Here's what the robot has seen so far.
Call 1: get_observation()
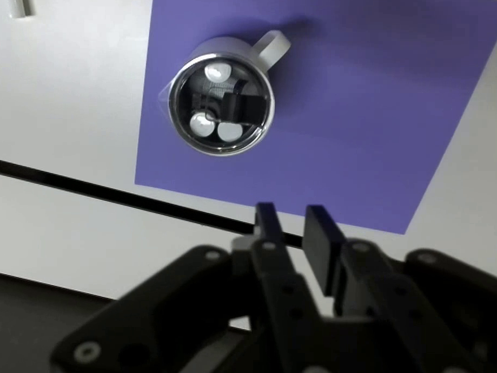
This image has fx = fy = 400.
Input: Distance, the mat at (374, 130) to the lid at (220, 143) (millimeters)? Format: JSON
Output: {"estimate_mm": 183}
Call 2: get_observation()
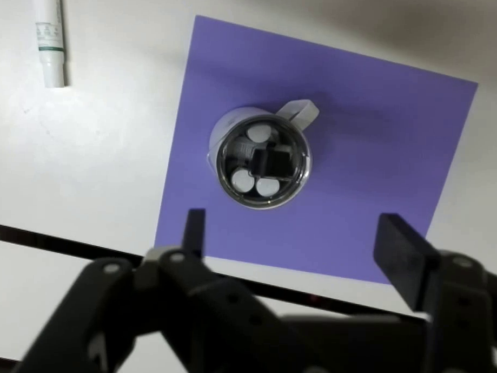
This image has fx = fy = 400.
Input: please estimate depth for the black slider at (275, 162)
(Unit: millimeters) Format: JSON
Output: {"estimate_mm": 358}
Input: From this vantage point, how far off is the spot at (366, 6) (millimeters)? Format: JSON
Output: {"estimate_mm": 424}
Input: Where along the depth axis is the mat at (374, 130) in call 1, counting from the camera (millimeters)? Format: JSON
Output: {"estimate_mm": 431}
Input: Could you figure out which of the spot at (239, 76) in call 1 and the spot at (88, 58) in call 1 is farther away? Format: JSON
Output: {"estimate": "spot at (88, 58) in call 1"}
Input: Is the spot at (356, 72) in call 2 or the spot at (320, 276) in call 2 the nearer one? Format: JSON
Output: {"estimate": "spot at (356, 72) in call 2"}
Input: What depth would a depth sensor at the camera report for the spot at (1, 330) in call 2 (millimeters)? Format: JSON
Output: {"estimate_mm": 458}
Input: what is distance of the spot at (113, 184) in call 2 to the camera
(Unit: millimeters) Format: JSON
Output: {"estimate_mm": 433}
